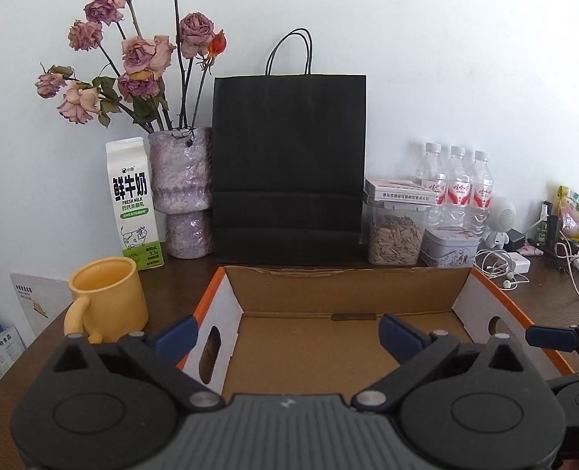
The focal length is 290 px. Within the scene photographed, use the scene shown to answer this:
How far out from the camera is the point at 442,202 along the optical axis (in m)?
0.512

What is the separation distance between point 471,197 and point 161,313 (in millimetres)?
610

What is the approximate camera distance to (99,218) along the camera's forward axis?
1.979 feet

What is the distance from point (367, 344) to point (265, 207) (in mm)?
276

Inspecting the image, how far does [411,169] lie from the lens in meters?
0.546

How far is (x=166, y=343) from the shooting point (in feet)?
0.324

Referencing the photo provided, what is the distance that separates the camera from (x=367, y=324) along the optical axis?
33.0 cm

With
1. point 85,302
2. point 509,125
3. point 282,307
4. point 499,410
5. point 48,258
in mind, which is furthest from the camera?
point 48,258

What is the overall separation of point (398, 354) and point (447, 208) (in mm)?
502

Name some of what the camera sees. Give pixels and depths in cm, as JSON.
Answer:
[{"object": "black paper bag", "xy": [289, 164], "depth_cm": 44.8}, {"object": "yellow mug", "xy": [108, 297], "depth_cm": 26.2}]

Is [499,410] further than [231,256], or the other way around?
[231,256]

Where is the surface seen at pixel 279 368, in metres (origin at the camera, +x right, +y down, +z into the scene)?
(-0.011, 0.134, 0.266)

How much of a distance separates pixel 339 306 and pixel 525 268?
43.3cm

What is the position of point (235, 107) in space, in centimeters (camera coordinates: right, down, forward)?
(-8.7, -20.8, 42.6)

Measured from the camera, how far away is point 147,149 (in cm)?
45.3

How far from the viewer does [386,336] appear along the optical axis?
12.5 centimetres

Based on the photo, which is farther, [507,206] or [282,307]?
[507,206]

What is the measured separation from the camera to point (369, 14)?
435 millimetres
